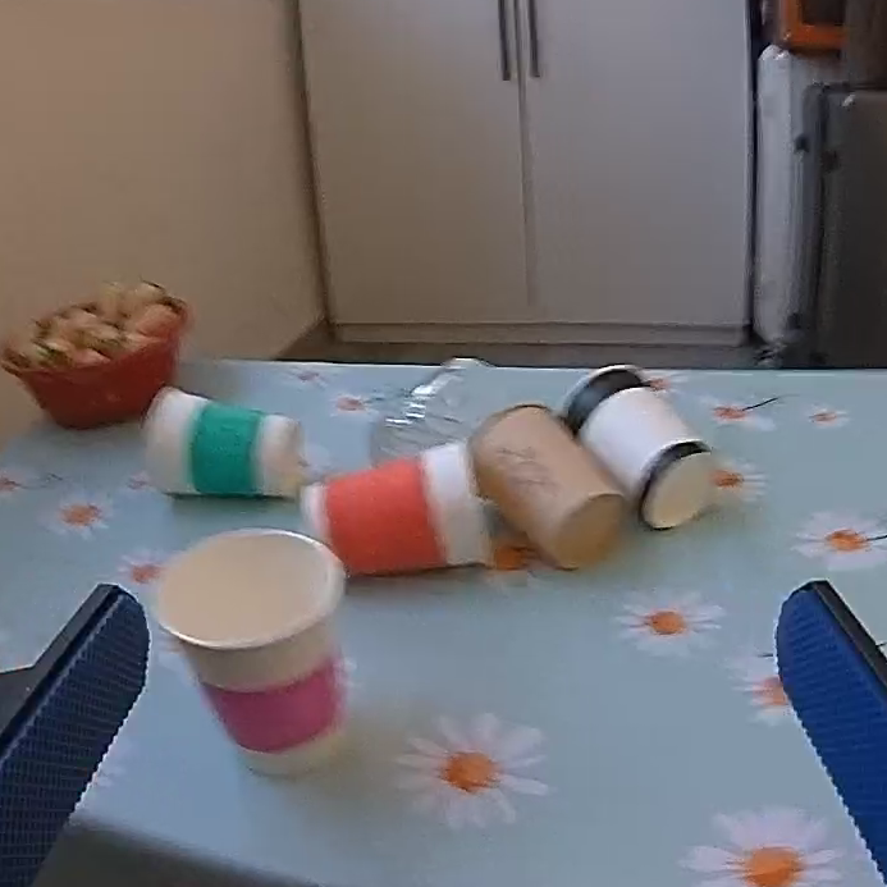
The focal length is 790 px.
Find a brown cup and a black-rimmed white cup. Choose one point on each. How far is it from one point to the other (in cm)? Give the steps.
Brown cup: pixel (540, 478), depth ≈ 42.7 cm
Black-rimmed white cup: pixel (632, 431), depth ≈ 45.8 cm
Offset in the image plane ≈ 6.3 cm
Depth offset = 45.8 - 42.7 = 3.1 cm
Distance = √(offset in the image plane² + depth offset²) = √(6.3² + 3.1²) = 7.0 cm
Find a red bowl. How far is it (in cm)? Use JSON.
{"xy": [85, 397], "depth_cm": 61.0}
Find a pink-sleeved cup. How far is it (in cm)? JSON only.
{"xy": [248, 604], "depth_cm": 28.9}
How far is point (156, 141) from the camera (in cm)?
125.3
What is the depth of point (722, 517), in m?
0.461
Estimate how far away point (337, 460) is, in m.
0.568
